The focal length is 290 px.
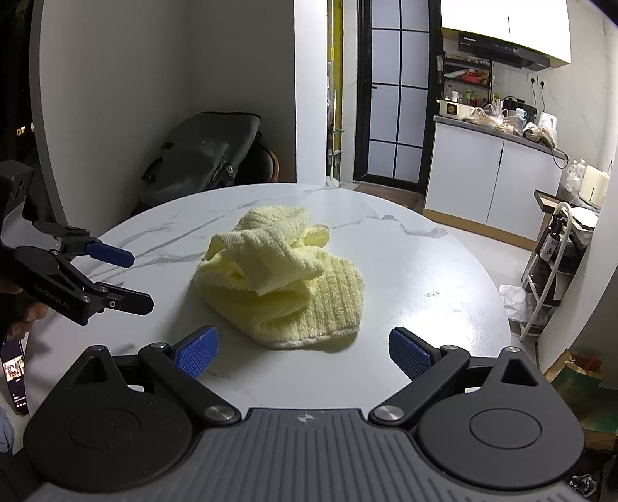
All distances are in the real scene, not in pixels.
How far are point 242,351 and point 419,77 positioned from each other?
8.315ft

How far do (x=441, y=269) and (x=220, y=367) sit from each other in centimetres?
26.4

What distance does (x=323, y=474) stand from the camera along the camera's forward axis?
3.9cm

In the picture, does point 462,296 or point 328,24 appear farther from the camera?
point 328,24

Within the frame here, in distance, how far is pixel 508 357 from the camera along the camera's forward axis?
72mm

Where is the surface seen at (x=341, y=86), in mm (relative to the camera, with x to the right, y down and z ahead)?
(314, -1576, 2213)

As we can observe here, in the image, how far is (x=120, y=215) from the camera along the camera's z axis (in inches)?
33.55

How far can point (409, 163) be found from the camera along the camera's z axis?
2353 millimetres

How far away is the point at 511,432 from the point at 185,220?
46.6 cm

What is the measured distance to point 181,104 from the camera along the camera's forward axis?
91.8cm

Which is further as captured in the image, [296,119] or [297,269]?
[296,119]

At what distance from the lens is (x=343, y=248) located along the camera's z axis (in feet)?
1.160

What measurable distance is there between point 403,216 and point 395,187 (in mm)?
2279

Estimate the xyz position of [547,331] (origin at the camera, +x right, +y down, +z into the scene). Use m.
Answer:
(1.086, 0.312, 0.919)

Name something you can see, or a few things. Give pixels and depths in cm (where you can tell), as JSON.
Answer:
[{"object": "phone", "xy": [14, 379]}, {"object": "metal rack", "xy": [552, 263], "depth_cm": 86.8}, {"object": "table", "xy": [425, 278], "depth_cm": 30.2}, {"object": "dark bag", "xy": [201, 158], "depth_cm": 78.6}]

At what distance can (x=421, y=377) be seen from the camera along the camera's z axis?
7.2cm

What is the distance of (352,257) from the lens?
0.333 meters

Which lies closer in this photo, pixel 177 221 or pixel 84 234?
pixel 84 234
